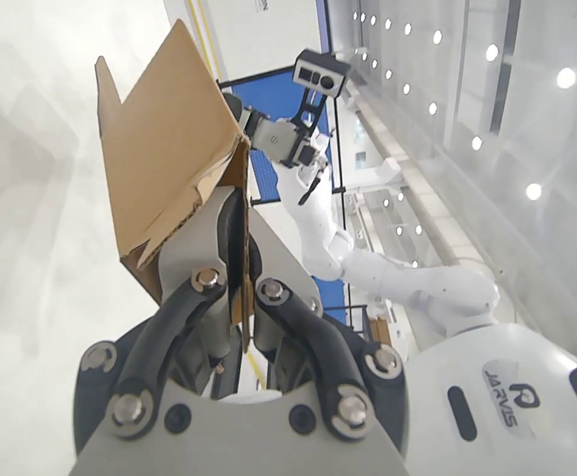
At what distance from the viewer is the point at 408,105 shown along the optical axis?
6090 mm

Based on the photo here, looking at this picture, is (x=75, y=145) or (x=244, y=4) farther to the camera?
(x=244, y=4)

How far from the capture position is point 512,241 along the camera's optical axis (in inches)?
178.41

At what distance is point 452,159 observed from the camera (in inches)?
211.85

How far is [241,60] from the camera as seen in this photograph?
2.68 meters

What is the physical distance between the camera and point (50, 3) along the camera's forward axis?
0.23 meters

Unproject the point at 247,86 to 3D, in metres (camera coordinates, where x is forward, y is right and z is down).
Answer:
(2.872, -0.414, -1.567)

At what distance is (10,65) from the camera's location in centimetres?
18.7

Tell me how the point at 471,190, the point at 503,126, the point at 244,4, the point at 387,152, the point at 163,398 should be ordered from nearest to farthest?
1. the point at 163,398
2. the point at 244,4
3. the point at 503,126
4. the point at 471,190
5. the point at 387,152

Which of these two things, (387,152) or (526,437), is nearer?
(526,437)

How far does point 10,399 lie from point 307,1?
308.4 centimetres

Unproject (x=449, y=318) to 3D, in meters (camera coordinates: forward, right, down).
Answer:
(0.620, 0.312, 0.155)

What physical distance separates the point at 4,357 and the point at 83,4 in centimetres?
36.6

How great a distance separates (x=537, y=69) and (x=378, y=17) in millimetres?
3691

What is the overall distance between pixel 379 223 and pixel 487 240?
1.94 m

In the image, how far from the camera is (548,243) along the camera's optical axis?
157.07 inches

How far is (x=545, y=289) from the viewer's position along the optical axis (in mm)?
4128

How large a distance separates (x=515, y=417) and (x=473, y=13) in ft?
17.79

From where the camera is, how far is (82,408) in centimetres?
5.9

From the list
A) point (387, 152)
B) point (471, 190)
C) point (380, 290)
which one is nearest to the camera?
point (380, 290)

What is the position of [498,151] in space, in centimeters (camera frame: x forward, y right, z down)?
(444.8, 302.1, -125.5)

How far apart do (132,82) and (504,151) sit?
521.6 cm

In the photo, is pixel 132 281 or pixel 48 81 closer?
pixel 48 81
